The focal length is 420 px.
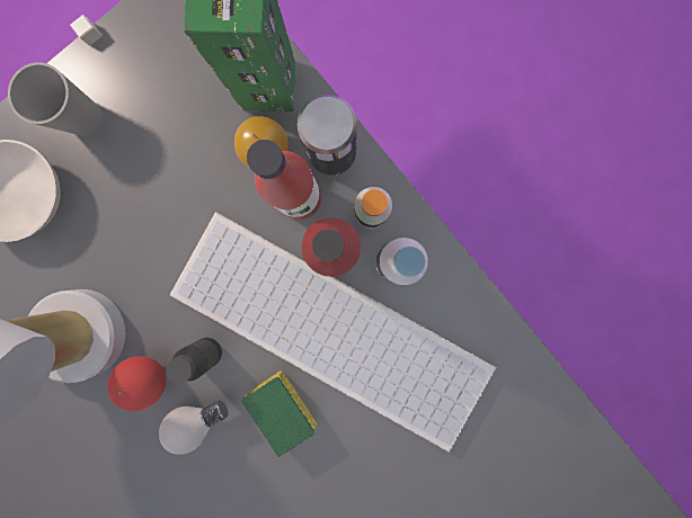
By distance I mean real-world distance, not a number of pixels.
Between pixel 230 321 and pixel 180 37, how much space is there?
40.2cm

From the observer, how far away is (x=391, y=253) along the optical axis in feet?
1.46

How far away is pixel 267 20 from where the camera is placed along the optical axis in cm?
40.0

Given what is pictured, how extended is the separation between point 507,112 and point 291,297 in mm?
941

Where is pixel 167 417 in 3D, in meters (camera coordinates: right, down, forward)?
(-0.231, 0.205, 0.538)

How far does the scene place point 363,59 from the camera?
118.9cm

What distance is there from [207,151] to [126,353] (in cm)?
30.4

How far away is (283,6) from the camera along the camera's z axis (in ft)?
3.92

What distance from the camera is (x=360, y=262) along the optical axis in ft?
1.89

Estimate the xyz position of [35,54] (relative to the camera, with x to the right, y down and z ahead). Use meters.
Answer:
(-0.903, -0.594, 1.206)

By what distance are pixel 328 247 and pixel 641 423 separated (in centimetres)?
124.5

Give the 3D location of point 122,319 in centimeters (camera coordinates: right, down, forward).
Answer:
(-31.0, 8.4, 57.6)

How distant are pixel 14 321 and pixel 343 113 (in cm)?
42.6

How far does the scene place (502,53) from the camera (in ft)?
3.88

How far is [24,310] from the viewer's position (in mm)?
585

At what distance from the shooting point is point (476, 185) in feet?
3.88

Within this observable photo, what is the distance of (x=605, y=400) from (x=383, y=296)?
38.06 inches

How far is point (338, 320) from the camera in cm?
56.3
